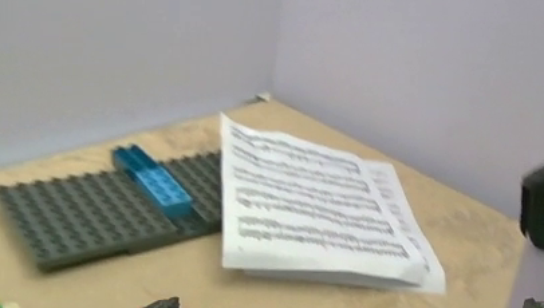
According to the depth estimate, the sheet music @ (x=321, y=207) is 65.4 centimeters from the camera.
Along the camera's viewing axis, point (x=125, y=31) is 76.6 centimeters out.
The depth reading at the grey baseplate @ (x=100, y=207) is 60.3 centimeters.
